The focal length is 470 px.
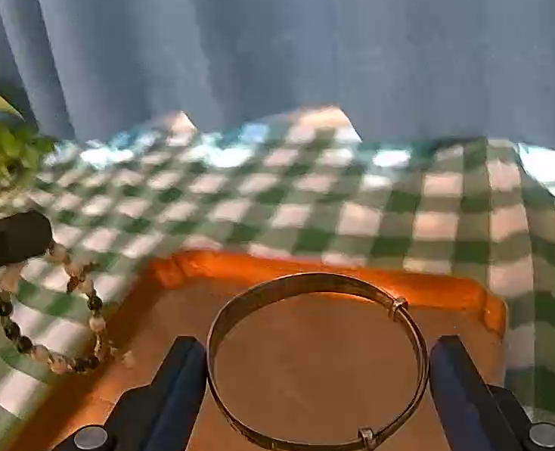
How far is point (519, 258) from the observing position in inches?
10.90

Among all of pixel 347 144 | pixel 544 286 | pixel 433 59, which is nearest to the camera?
pixel 544 286

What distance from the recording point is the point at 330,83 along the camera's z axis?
490 mm

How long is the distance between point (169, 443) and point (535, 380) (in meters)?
0.198

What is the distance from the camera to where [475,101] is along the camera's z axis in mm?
365

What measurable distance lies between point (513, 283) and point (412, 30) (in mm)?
221

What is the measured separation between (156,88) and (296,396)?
481 millimetres

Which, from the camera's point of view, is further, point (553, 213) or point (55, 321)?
point (55, 321)

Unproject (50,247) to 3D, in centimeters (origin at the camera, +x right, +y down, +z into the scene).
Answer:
(-9.4, 0.9, 17.6)

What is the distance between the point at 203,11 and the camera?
0.450 meters

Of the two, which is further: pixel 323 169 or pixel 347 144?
pixel 347 144

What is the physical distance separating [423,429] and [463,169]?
24.8 centimetres

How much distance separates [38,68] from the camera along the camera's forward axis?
583 millimetres

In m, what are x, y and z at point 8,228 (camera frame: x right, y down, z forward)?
(-0.102, 0.001, 0.156)

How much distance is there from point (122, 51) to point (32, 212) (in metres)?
0.458

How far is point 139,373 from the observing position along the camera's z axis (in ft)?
0.914

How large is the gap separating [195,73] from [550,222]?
39.6cm

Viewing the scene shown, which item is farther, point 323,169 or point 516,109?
point 323,169

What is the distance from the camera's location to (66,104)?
61.4cm

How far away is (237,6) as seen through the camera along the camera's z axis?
17.92 inches

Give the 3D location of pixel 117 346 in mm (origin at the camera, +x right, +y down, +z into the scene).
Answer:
(-111, 82, 300)

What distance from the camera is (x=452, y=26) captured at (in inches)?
13.20

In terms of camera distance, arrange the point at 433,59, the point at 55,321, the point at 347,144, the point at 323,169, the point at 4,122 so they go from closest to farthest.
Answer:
the point at 55,321 < the point at 433,59 < the point at 323,169 < the point at 347,144 < the point at 4,122
